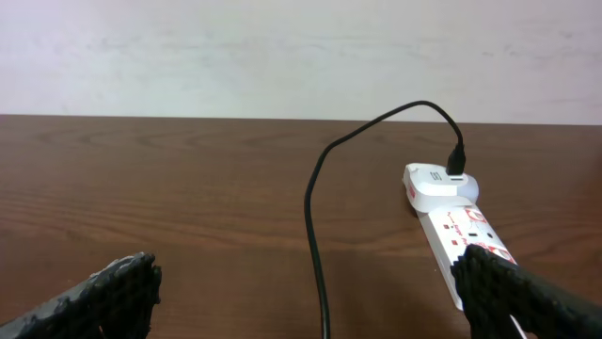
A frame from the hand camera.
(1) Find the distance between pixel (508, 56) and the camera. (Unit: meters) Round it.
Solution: around 0.54 m
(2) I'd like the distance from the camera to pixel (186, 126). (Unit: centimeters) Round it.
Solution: around 59 cm
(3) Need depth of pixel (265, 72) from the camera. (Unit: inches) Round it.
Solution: around 22 in
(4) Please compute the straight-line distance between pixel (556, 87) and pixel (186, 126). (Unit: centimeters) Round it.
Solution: around 70 cm
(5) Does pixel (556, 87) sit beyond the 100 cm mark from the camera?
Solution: no
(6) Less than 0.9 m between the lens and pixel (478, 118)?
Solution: yes
